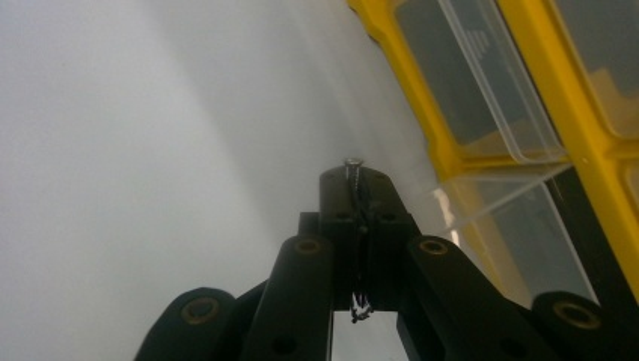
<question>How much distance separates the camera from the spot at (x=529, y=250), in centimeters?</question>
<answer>19.2 cm</answer>
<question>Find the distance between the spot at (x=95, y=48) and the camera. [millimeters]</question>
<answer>210 mm</answer>
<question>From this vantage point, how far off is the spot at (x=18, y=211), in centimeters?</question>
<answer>20.5 cm</answer>
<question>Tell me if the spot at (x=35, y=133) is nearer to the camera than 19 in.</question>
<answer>Yes</answer>
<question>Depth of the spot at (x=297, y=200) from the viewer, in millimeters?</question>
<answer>227 mm</answer>
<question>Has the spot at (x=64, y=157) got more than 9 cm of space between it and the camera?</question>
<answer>Yes</answer>
